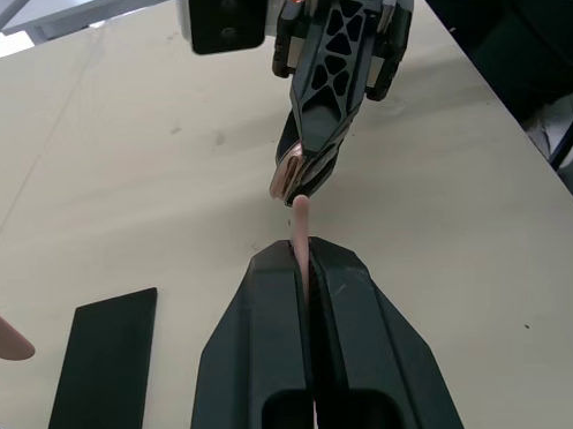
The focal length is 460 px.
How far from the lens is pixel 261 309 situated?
69mm

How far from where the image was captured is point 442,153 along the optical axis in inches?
11.88

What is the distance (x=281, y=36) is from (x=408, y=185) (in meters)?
0.124

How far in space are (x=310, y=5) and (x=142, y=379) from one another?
203 mm

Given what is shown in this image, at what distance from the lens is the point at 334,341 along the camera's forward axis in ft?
0.217

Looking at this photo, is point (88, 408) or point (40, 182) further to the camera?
point (40, 182)

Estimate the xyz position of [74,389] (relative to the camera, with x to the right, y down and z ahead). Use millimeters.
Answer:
(-115, 95, 241)

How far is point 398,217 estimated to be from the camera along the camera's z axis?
0.890ft

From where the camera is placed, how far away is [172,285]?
28.3 cm

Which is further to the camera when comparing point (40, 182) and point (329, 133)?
point (40, 182)

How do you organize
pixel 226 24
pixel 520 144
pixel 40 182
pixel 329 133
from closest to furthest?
1. pixel 329 133
2. pixel 226 24
3. pixel 520 144
4. pixel 40 182

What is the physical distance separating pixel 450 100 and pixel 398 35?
0.492 feet

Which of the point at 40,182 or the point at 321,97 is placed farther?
the point at 40,182

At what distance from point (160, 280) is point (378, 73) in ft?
0.590

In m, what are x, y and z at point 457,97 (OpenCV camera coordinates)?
(0.126, -0.087, 0.341)

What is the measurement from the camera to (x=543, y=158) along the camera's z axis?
278 mm

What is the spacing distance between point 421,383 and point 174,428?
0.611 ft

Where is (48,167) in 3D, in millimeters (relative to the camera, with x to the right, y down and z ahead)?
(-238, -47, 442)

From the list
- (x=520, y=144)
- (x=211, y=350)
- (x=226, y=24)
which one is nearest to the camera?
(x=211, y=350)

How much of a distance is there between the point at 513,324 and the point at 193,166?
0.255 metres

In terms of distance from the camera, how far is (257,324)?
0.066 m

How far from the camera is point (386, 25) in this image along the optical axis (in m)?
0.207

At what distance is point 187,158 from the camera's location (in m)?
0.379
